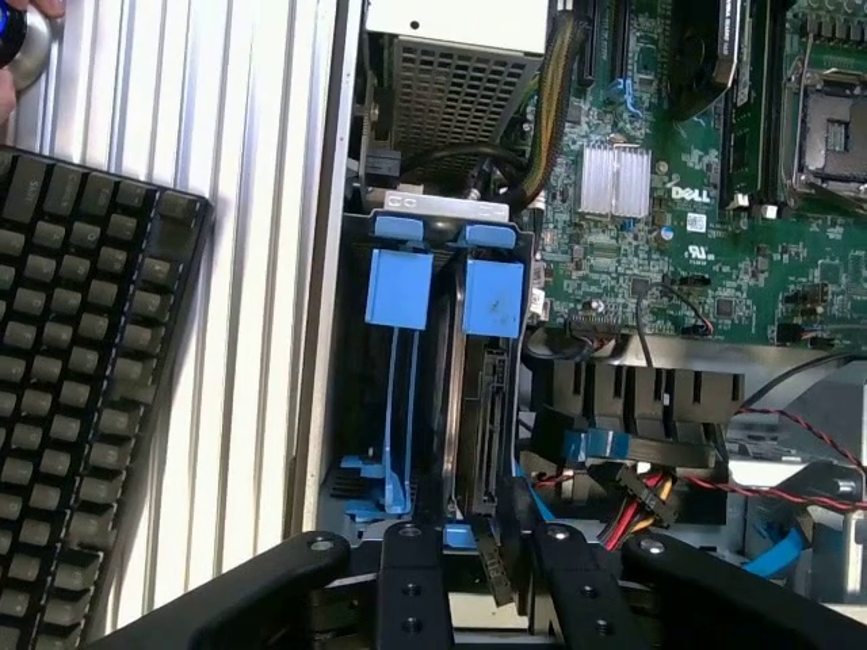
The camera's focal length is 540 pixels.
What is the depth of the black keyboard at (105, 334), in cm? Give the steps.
Actual size ~ 23.4 cm
Edges: (105, 175), (105, 580)
Size in pixels = 580 - 175 = 405 px
Depth = focal length * actual size / size in pixels = 540 * 23.4 / 405 = 31.2 cm
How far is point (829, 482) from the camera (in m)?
0.203
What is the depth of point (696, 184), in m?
0.345
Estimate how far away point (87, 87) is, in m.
0.334
